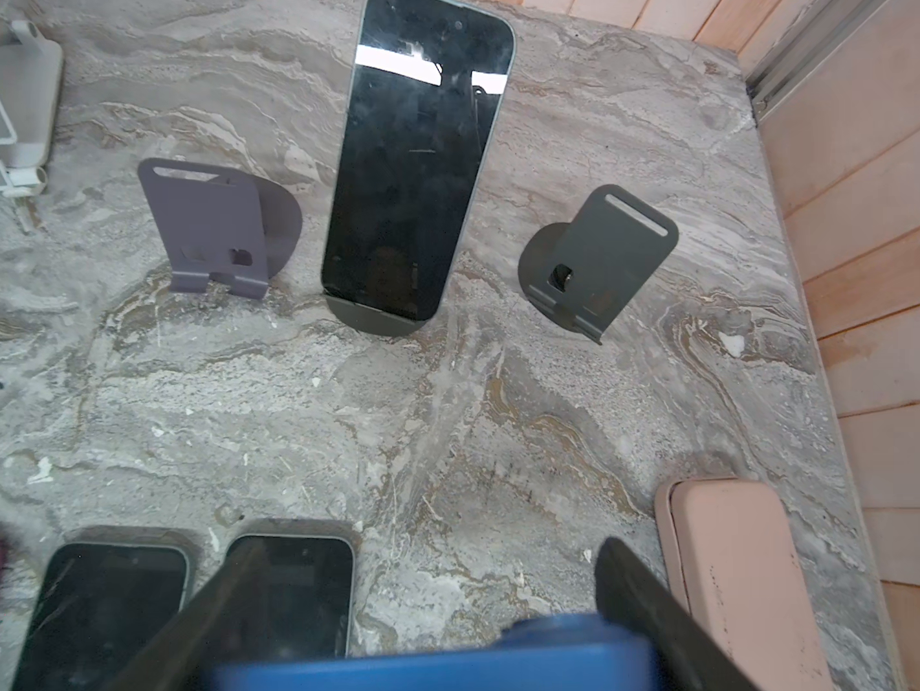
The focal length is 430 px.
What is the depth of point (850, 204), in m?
0.395
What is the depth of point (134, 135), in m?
0.326
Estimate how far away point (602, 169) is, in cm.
37.9
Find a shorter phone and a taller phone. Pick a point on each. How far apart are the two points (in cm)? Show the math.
Shorter phone: at (301, 626), depth ~ 23.0 cm
Taller phone: at (435, 52), depth ~ 19.8 cm
Difference in the image plane ~ 27.5 cm
Depth difference = 23.0 - 19.8 = 3.2 cm
Straight-line distance = sqrt(difference in the image plane**2 + depth difference**2) = sqrt(27.5**2 + 3.2**2) = 27.7 cm
